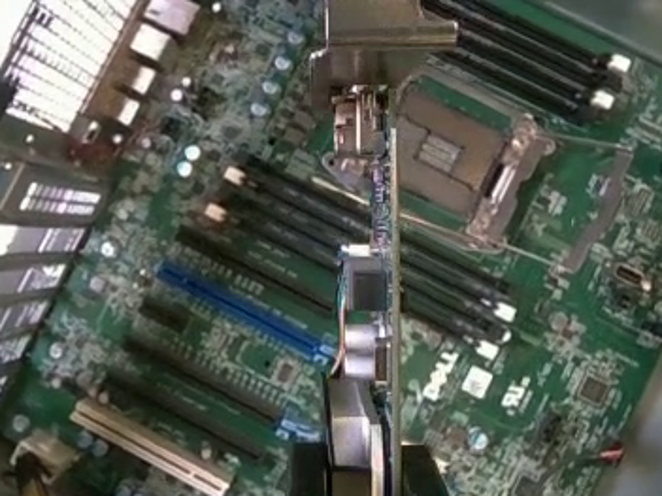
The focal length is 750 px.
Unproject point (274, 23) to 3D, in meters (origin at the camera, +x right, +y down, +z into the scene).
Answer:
(-0.030, -0.118, 0.380)

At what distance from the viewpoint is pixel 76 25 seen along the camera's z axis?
28.8 cm

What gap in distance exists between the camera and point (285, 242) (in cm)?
37.9

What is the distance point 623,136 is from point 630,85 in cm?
2.6

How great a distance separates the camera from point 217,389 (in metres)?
0.374

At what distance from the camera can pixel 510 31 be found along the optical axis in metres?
0.375

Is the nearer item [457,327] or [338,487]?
[338,487]

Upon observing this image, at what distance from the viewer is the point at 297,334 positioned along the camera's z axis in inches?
14.70

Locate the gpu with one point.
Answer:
(366,285)

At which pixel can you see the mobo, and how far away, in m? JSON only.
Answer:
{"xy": [589, 285], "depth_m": 0.373}

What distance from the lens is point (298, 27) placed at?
37.9 centimetres

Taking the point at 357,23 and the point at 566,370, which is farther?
the point at 566,370

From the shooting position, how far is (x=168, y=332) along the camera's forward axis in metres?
0.382

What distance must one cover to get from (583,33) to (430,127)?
3.62 inches

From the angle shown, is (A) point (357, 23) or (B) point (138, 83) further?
(B) point (138, 83)

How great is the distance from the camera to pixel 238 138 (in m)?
0.381

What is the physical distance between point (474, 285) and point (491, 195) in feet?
0.150

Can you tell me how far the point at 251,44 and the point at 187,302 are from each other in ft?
0.453

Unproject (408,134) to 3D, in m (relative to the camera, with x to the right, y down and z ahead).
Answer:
(0.039, -0.058, 0.376)
